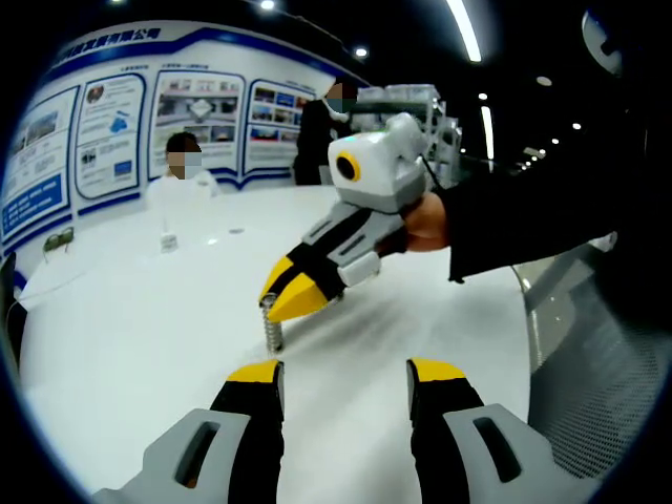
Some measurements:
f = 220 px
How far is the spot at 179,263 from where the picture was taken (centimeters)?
about 31.5 centimeters
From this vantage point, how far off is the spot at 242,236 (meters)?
about 0.453 meters
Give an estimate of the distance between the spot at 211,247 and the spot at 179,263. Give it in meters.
about 0.084 meters
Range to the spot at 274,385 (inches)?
about 3.0 inches
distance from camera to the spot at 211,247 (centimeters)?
about 38.9 centimeters
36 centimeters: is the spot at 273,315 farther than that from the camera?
nope
